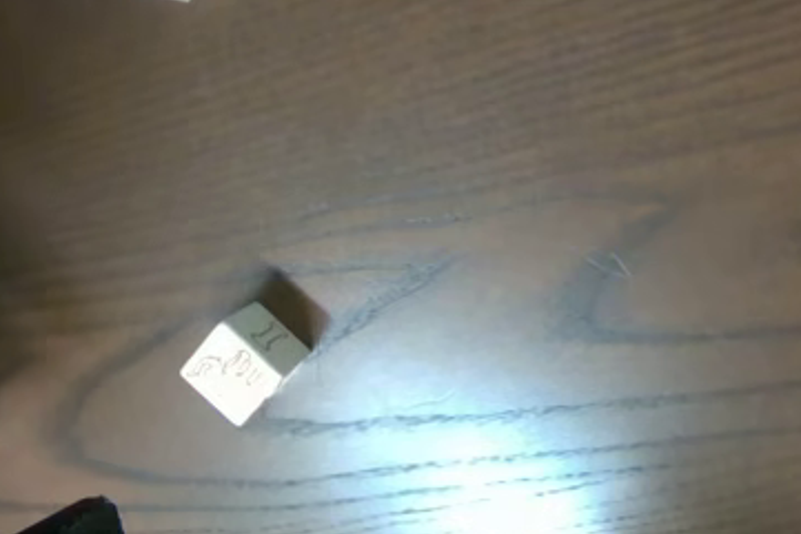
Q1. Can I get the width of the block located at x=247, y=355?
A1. Close to 3.9cm.

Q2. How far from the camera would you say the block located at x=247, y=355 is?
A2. Close to 26.1cm.

